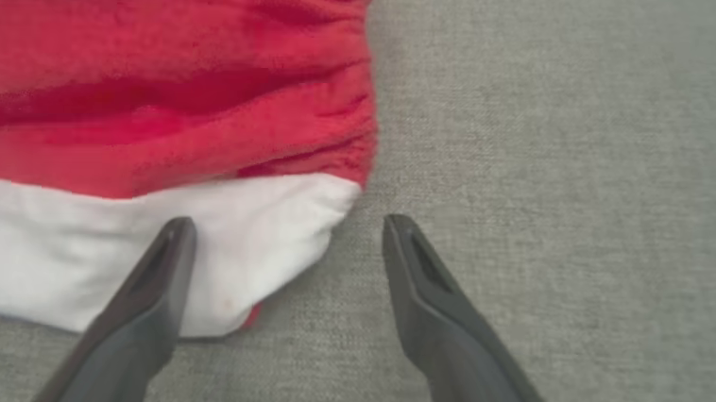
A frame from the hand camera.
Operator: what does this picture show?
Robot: a red and white piece of soft fabric lying on a grey woven surface, with two dark gripper fingers reaching in from the bottom.
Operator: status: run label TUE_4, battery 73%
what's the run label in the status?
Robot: TUE_4
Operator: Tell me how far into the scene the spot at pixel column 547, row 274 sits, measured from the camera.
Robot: In camera coordinates, the spot at pixel column 547, row 274 has a depth of 4.1 inches.
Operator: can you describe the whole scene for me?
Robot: a bunched-up red fabric item with a white band along its lower edge sits on the left, on top of a grey textured cloth surface. two dark gripper fingers come in from the bottom, one over the white part and the other over the bare grey surface. the right side is empty apart from the grey cloth.
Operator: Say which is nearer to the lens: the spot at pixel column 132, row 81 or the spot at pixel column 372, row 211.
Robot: In the comparison between the spot at pixel column 132, row 81 and the spot at pixel column 372, row 211, the closer to the camera is the spot at pixel column 132, row 81.
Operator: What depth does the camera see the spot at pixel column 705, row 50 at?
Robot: The spot at pixel column 705, row 50 is at a depth of 5.6 inches.
